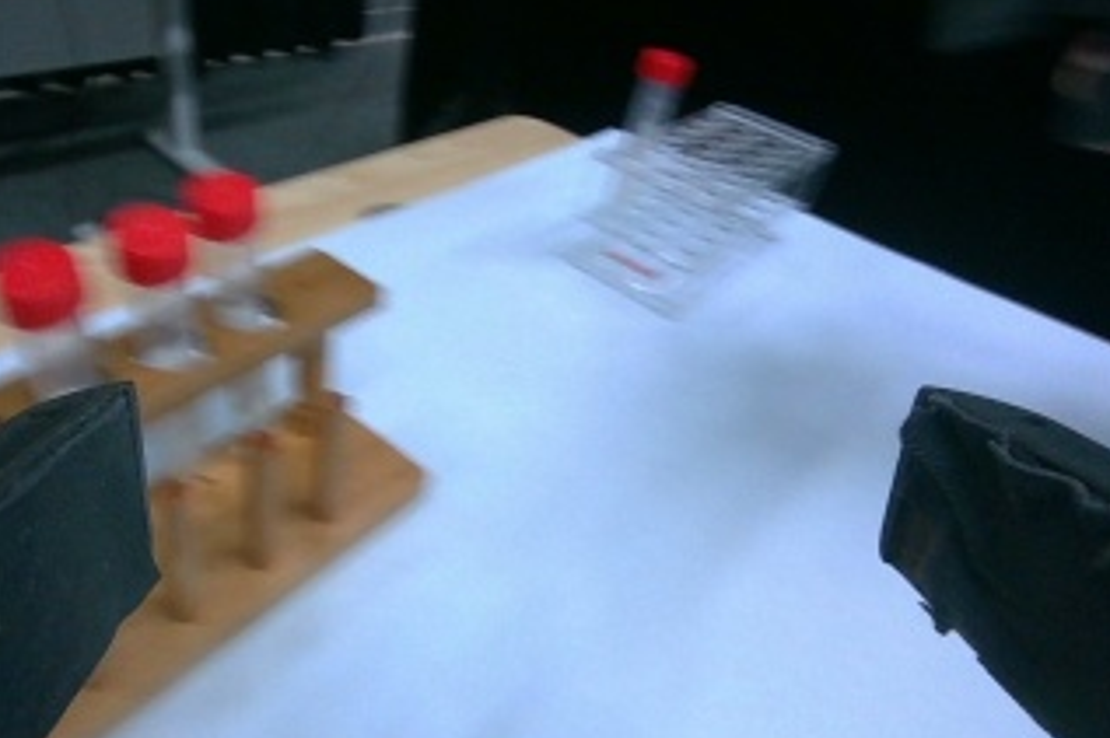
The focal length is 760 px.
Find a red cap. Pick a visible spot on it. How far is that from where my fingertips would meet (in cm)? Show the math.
Where the fingertips would meet: at (509, 436), depth ≈ 11.4 cm
Red cap: at (29, 271), depth ≈ 17.4 cm
Ahead = object depth - fingertip depth = 17.4 - 11.4 = 6.0 cm
Right of the fingertips ≈ -10.5 cm
Down from the fingertips ≈ -3.4 cm
Total distance = sqrt(ahead^2 + right^2 + down^2) = sqrt(6.0^2 + (-10.5)^2 + (-3.4)^2) = 12.6 cm
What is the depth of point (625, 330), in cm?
42.6
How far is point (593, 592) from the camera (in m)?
0.29
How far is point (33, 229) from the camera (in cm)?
151.0
